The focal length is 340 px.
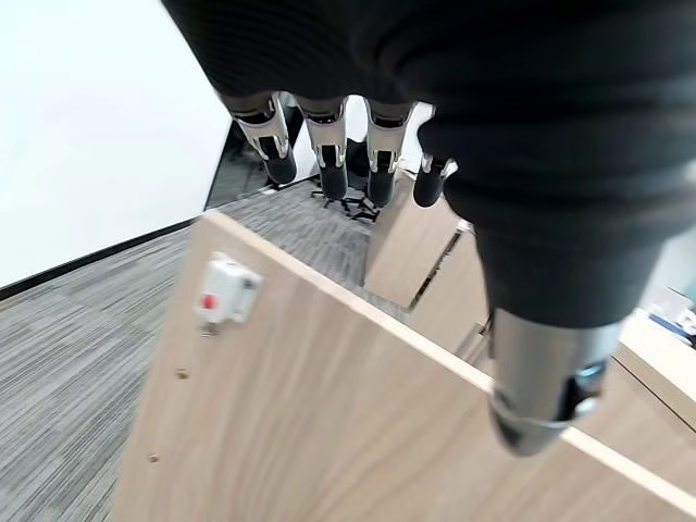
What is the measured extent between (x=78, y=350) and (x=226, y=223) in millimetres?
1155

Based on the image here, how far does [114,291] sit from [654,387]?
157.5cm

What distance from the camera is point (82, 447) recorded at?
0.788 metres

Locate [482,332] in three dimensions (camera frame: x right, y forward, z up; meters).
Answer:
(0.249, 0.668, -0.101)

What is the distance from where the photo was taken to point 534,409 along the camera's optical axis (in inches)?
2.84

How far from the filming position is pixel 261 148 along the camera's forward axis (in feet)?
0.496

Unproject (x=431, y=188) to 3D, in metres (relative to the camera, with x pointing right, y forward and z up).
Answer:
(0.036, 0.162, 0.044)

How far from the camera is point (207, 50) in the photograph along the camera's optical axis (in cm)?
6.9

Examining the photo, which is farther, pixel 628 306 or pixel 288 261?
pixel 288 261

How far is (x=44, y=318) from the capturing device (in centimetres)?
106.8

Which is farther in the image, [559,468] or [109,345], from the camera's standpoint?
[109,345]

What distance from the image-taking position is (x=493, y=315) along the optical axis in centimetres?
7.0

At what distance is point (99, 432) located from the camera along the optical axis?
0.838 m

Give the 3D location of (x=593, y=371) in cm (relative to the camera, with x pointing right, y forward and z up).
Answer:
(4.5, 6.4, -1.7)

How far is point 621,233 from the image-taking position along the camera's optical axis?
0.049m

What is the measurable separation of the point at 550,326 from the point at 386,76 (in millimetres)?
56

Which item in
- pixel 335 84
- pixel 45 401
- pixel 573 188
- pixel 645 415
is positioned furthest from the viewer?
pixel 45 401

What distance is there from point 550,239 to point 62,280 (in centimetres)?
164.4

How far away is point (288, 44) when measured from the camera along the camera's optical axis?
64 millimetres

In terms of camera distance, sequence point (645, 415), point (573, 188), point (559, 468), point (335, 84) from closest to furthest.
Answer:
point (573, 188) < point (335, 84) < point (559, 468) < point (645, 415)

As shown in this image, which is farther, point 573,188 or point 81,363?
point 81,363

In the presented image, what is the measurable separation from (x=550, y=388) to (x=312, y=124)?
12.9cm
